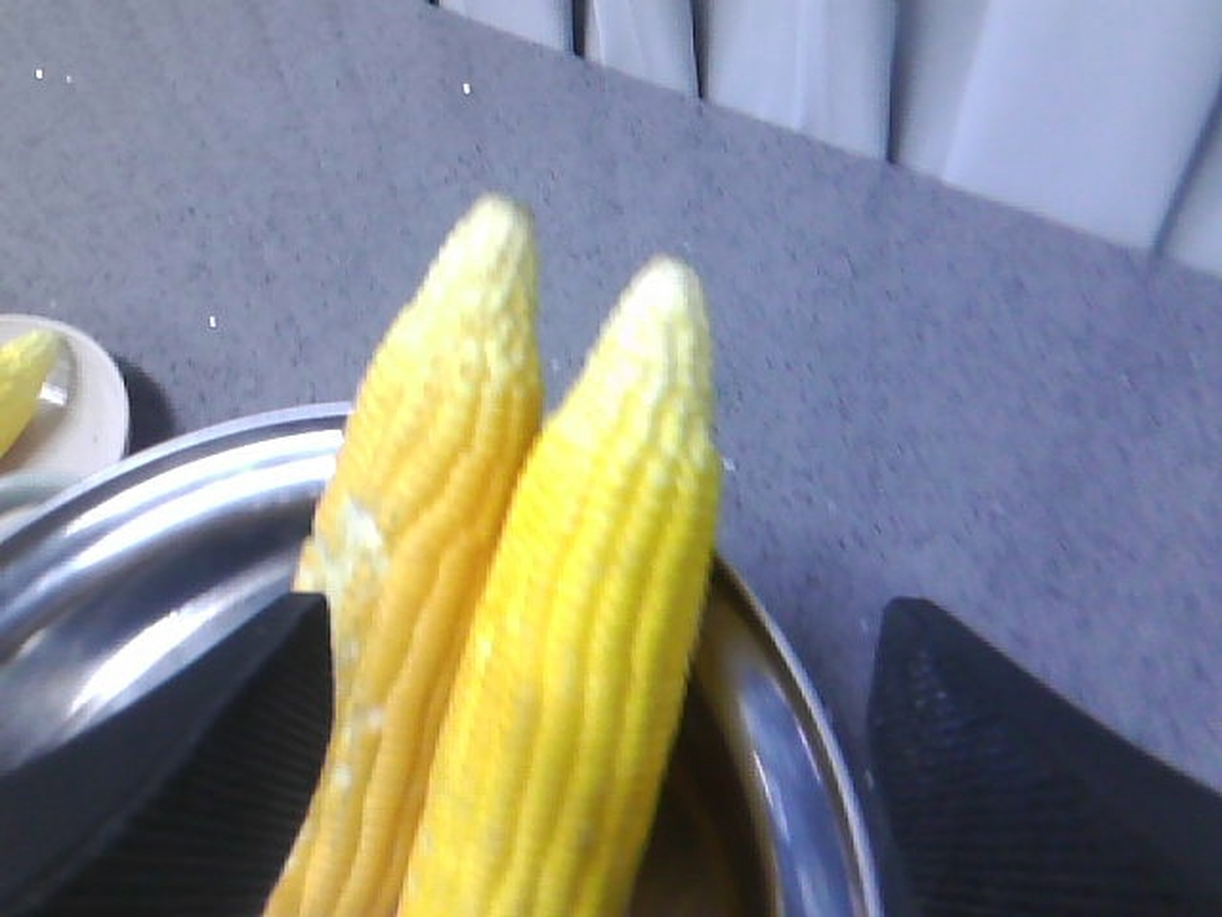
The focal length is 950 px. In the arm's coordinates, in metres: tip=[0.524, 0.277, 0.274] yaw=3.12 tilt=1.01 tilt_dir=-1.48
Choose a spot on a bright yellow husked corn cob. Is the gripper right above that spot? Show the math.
Bright yellow husked corn cob: pixel (566, 698)
Spot straight below the gripper: (695, 886)
Error right in the image ≈ -0.018 m
Error up in the image ≈ 0.019 m
Image right, in the arm's axes = (cos(yaw), sin(yaw)) = (cos(3.12), sin(3.12)) = (-1.000, 0.022)
Image up, in the arm's axes = (-sin(yaw), cos(yaw)) = (-0.022, -1.000)
Move = error right * image right + error up * image up = -0.018 * (-1.000, 0.022) + 0.019 * (-0.022, -1.000) = (0.018, -0.019) m
Target = tip + move = (0.524, 0.277) + (0.018, -0.019) = (0.542, 0.258) m
Distance to move = sqrt(0.018^2 + (-0.019)^2) = 0.026 m
Lined up (within 0.02 m)? 0.026 >= 0.02, so no
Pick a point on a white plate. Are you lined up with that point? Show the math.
White plate: pixel (69, 440)
Spot straight below the gripper: (695, 886)
Error right in the image ≈ -0.272 m
Error up in the image ≈ 0.197 m
Image right, in the arm's axes = (cos(yaw), sin(yaw)) = (cos(3.12), sin(3.12)) = (-1.000, 0.022)
Image up, in the arm's axes = (-sin(yaw), cos(yaw)) = (-0.022, -1.000)
Move = error right * image right + error up * image up = -0.272 * (-1.000, 0.022) + 0.197 * (-0.022, -1.000) = (0.268, -0.203) m
Target = tip + move = (0.524, 0.277) + (0.268, -0.203) = (0.792, 0.074) m
Distance to move = sqrt(0.268^2 + (-0.203)^2) = 0.336 m
Lined up (within 0.02 m)? 0.336 >= 0.02, so no
